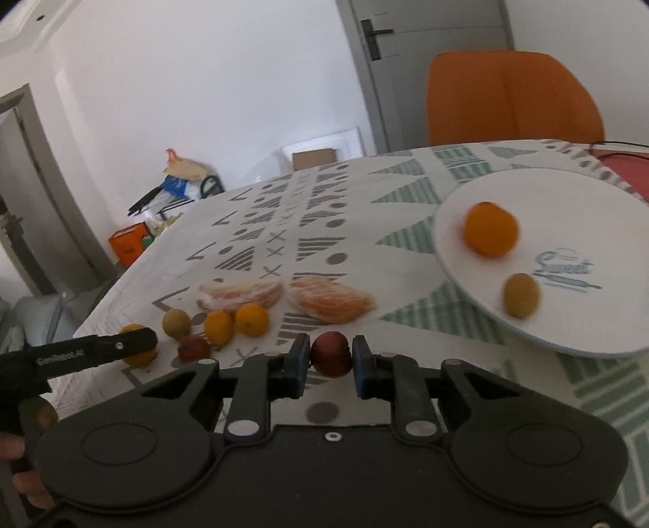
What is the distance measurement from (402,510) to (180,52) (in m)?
2.05

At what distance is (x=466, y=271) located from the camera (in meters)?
0.18

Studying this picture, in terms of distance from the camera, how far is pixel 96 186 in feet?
6.31

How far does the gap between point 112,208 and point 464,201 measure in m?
2.74

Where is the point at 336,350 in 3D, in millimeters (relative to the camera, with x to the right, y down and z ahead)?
(1, 33, 120)

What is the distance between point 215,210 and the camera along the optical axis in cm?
46.6

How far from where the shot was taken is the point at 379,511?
3.5 cm

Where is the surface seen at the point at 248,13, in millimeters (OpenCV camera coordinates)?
(-460, -1376, 1154)

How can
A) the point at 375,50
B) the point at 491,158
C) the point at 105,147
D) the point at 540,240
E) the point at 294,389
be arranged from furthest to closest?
1. the point at 105,147
2. the point at 375,50
3. the point at 491,158
4. the point at 540,240
5. the point at 294,389

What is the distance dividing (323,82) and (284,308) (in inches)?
60.76

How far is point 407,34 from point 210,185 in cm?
143.5

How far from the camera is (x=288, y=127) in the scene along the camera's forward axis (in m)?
1.58

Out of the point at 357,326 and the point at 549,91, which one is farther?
the point at 549,91

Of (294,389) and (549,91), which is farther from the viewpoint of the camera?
(549,91)

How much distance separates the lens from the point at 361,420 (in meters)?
0.14

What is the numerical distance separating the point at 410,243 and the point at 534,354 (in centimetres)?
14.1

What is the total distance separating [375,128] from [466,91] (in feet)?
3.36

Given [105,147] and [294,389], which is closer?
[294,389]

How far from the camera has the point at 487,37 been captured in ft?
3.53

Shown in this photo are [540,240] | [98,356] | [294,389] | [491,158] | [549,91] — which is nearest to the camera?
[294,389]

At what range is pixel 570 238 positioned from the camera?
0.627 ft

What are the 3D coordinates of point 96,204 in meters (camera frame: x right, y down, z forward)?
(-2.061, -0.551, 1.993)

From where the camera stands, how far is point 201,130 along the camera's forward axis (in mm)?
1618
